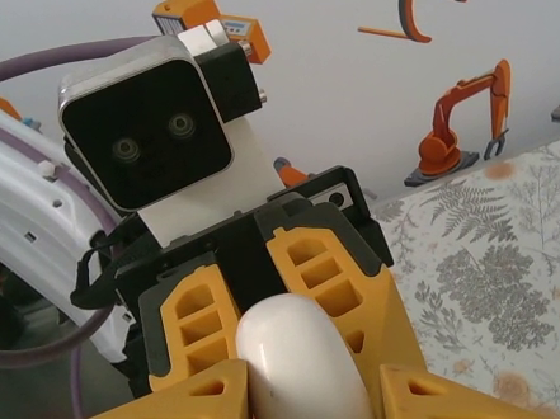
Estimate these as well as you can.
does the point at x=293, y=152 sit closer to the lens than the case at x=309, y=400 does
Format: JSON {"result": false}
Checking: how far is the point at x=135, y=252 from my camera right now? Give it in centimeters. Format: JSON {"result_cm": 20.7}
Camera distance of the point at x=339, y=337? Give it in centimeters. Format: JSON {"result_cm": 9.5}
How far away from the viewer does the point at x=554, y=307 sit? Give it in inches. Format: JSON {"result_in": 19.1}
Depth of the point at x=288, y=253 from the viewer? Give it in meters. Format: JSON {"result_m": 0.148}
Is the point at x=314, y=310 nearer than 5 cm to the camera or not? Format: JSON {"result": false}
